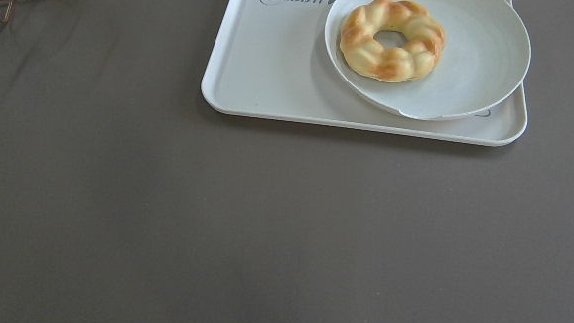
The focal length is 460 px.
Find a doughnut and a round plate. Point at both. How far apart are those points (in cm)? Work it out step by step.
Doughnut: at (413, 61), depth ≈ 43.5 cm
Round plate: at (484, 64), depth ≈ 45.9 cm
Gap in the image plane ≈ 7.6 cm
Depth gap = 45.9 − 43.5 = 2.4 cm
Total distance = √(gap in the image plane² + depth gap²) = √(7.6² + 2.4²) = 8.0 cm
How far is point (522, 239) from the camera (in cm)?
36.9
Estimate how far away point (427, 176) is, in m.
0.402
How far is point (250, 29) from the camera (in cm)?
50.4
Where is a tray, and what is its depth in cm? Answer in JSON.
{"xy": [269, 71], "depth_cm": 47.2}
